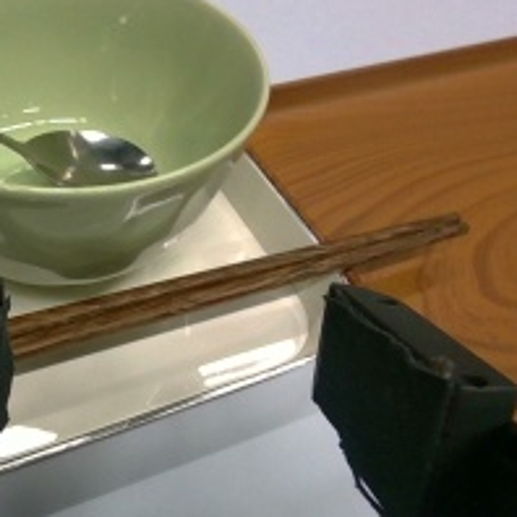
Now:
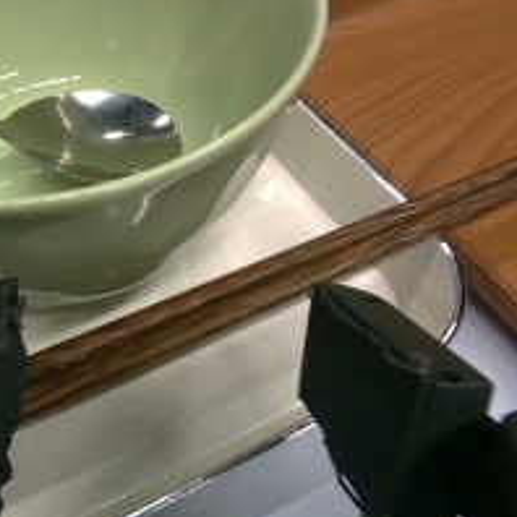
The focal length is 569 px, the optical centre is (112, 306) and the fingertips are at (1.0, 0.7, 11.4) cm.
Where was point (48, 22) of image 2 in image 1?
[68, 74]
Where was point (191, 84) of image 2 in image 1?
[171, 138]
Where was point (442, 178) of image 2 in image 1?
[350, 233]
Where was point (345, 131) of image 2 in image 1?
[286, 190]
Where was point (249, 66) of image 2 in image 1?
[214, 130]
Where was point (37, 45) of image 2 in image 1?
[57, 90]
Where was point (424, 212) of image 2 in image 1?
[331, 253]
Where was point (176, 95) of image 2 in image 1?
[158, 144]
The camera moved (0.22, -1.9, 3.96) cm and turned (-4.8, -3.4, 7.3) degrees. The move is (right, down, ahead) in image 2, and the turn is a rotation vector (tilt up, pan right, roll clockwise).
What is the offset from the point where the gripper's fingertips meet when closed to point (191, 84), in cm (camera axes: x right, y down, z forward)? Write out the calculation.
In image 1: (171, 138)
Lens distortion: small
Without the rotation = (171, 138) rotated by (4.8, 3.4, -7.3) degrees = (182, 75)
Parallax in x = 182 − 191 = -9 px, too small to triangulate
Estimated depth ≈ 16.3 cm
Right of the camera = (x − centre x) × depth / focal length = (191 − 112) × 16.3 / 569 = 2.3 cm
Down from the camera = (y − centre y) × depth / focal length = (84 − 306) × 16.3 / 569 = -6.4 cm
From the fingertips = (right, down, depth) − fingertips = (2.3, -6.4, 16.3) − (1.0, 0.7, 11.4) = (1.3, -7.1, 4.9) cm
Between the fingers? no
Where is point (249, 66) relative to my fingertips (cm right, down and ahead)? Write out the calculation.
In image 1: (214, 130)
Lens distortion: small
Without the rotation = (214, 130) rotated by (4.8, 3.4, -7.3) degrees = (226, 60)
Parallax in x = 226 − 249 = -23 px
Pixels from centre = 226 − 112 = 114 px
Depth = (focal length × move right − pixels from centre × move ahead) / parallax = (569 × 0.22 − 114 × 3.96) / (-23) = (125.18 − 451.44) / (-23) = -326.26 / (-23) = 14.2 cm
Right of the camera = (x − centre x) × depth / focal length = (249 − 112) × 14.2 / 569 = 3.4 cm
Down from the camera = (y − centre y) × depth / focal length = (66 − 306) × 14.2 / 569 = -6.0 cm
From the fingertips = (right, down, depth) − fingertips = (3.4, -6.0, 14.2) − (1.0, 0.7, 11.4) = (2.4, -6.7, 2.8) cm
Between the fingers? no
